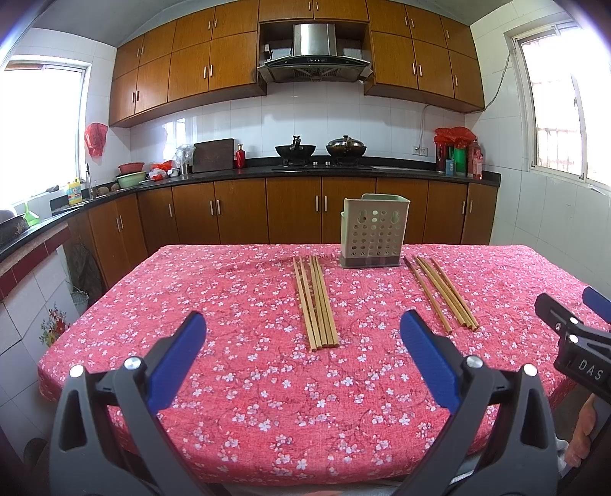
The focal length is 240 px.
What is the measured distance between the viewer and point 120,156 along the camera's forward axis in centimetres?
180.2

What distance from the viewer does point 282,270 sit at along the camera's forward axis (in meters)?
0.469

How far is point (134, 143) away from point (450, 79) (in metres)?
3.260

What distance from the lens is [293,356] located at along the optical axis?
0.847 feet

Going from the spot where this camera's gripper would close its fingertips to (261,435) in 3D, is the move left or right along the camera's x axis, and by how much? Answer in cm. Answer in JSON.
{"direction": "left", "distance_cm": 3.9}

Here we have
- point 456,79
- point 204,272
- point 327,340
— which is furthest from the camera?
point 456,79

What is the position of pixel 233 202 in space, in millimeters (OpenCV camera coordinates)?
(-503, -328, 1594)

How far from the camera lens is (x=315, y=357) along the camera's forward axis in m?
0.257

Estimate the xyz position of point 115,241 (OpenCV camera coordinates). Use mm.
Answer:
(-1415, -54, 1342)

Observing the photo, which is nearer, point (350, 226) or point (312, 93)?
point (350, 226)

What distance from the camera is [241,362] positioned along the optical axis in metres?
0.246

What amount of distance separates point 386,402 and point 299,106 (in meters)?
2.185

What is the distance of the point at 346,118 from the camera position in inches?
73.08

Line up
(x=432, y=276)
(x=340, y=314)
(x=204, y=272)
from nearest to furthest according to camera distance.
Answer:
(x=340, y=314)
(x=432, y=276)
(x=204, y=272)

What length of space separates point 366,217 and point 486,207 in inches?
71.80

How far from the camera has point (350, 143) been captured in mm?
1601

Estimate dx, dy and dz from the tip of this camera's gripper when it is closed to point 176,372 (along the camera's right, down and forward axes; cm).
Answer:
(-5.2, 1.6, -5.5)

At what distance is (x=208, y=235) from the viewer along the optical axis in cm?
169.1

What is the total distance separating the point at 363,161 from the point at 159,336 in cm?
209.5

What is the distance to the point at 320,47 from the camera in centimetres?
135.6

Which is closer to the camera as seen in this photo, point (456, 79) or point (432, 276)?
point (432, 276)

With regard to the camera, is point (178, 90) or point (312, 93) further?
point (312, 93)

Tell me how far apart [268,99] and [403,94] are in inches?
47.78

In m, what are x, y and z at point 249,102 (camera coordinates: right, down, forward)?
(-0.505, -1.358, 1.818)

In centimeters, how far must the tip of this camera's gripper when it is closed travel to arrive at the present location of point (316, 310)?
22.1

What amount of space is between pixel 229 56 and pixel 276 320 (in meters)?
2.012

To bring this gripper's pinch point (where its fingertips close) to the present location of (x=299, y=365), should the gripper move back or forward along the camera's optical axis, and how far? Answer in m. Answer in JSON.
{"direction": "forward", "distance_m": 0.115}
